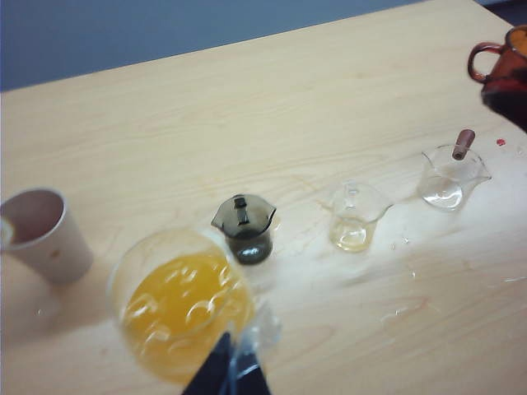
how much to move the arm left or right and up or down so it lines up with the amber cup at pixel 502,62
[A] 0.21 metres right; 0.03 metres up
[B] 0.21 metres left; 0.03 metres down
[C] 0.21 metres right; 0.03 metres down
[D] 0.21 metres left; 0.03 metres up
Answer: A
I need the approach-axis distance from the fingertips to the amber cup at pixel 502,62.
[A] 0.28 metres
[B] 0.17 metres
[C] 0.45 metres
[D] 0.73 metres
Answer: A
